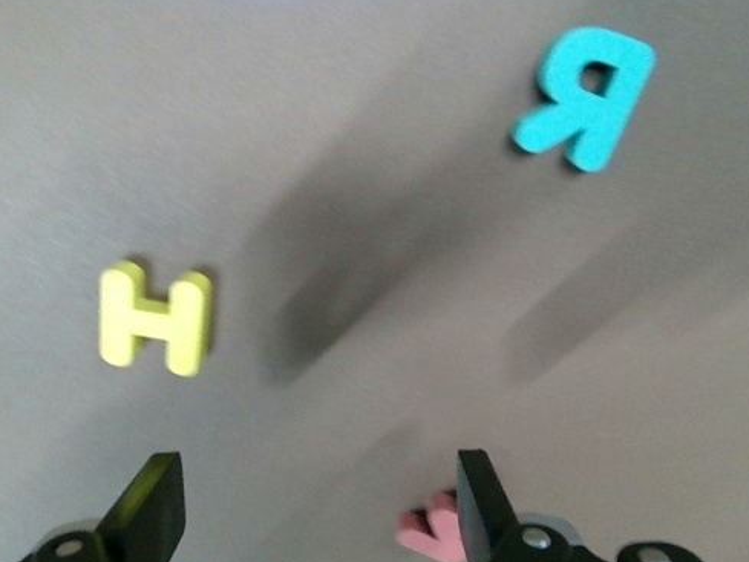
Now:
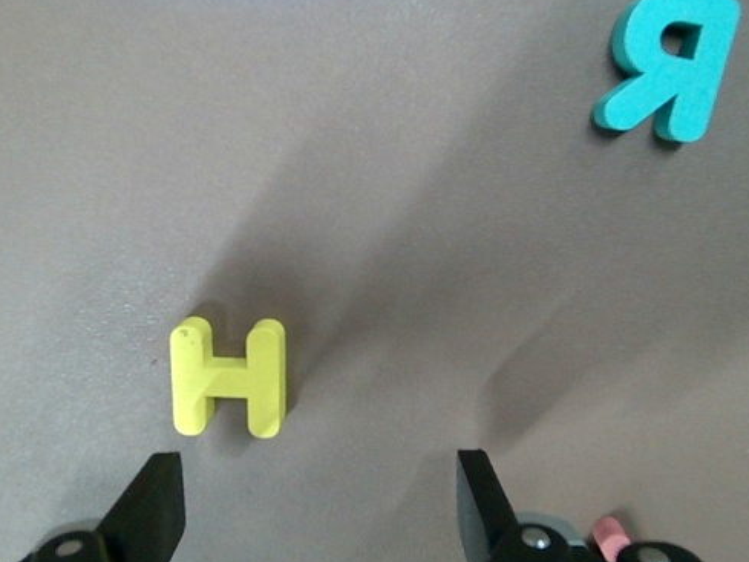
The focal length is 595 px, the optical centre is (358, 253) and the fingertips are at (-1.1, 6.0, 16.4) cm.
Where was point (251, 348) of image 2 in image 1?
[176, 298]
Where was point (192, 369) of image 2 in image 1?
[120, 309]
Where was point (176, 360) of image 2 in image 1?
[107, 299]
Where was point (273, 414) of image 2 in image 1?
[193, 357]
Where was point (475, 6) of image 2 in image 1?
[417, 13]
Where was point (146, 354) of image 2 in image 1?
[80, 287]
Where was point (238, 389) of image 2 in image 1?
[161, 332]
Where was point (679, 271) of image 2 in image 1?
[567, 279]
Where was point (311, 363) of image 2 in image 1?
[231, 314]
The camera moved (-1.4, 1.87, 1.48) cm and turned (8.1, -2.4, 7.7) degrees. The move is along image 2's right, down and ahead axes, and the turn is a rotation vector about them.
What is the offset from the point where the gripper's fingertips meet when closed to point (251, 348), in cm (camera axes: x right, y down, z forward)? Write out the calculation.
In image 1: (176, 298)
Lens distortion: small
With the camera's turn undone = (176, 298) rotated by (-8.1, 2.4, -7.7) degrees = (212, 406)
Shift in y = 406 - 348 = 58 px
Pixels from centre = 406 - 253 = 153 px
Depth = (focal length * move down - pixels from centre * move ahead) / shift = (595 * 1.87 - 153 * 1.48) / 58 = (1112.65 - 226.44) / 58 = 886.21 / 58 = 15.3 cm
Right of the camera = (x - centre x) * depth / focal length = (251 - 358) * 15.3 / 595 = -2.8 cm
Down from the camera = (y - centre y) * depth / focal length = (348 - 253) * 15.3 / 595 = 2.4 cm
Offset = (right, down, depth) - fingertips = (-2.8, 2.4, 15.3) - (-1.1, 6.0, 16.4) = (-1.7, -3.6, -1.1) cm
Between the fingers? no
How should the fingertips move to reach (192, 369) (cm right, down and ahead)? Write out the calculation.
In image 1: (120, 309)
Lens distortion: small
With the camera's turn undone = (120, 309) rotated by (-8.1, 2.4, -7.7) degrees = (158, 424)
Shift in y = 424 - 369 = 55 px
Pixels from centre = 424 - 253 = 171 px
Depth = (focal length * move down - pixels from centre * move ahead) / shift = (595 * 1.87 - 171 * 1.48) / 55 = (1112.65 - 253.08) / 55 = 859.57 / 55 = 15.6 cm
Right of the camera = (x - centre x) * depth / focal length = (192 - 358) * 15.6 / 595 = -4.4 cm
Down from the camera = (y - centre y) * depth / focal length = (369 - 253) * 15.6 / 595 = 3.0 cm
Offset = (right, down, depth) - fingertips = (-4.4, 3.0, 15.6) - (-1.1, 6.0, 16.4) = (-3.3, -3.0, -0.8) cm
Between the fingers? no
